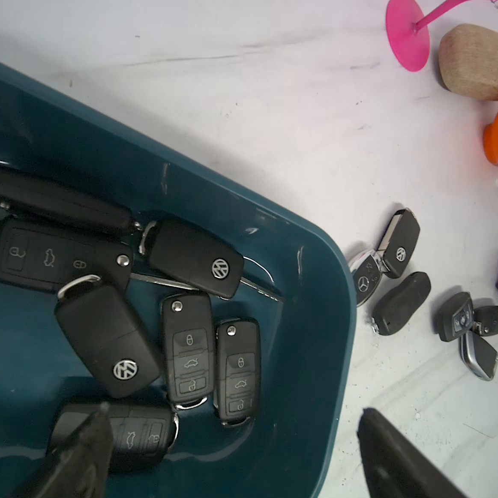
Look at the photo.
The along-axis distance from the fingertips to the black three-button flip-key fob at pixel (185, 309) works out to 7.8 cm.
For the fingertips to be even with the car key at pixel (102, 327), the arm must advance 5.1 cm.
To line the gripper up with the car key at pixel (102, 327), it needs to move 6.3 cm to the left.
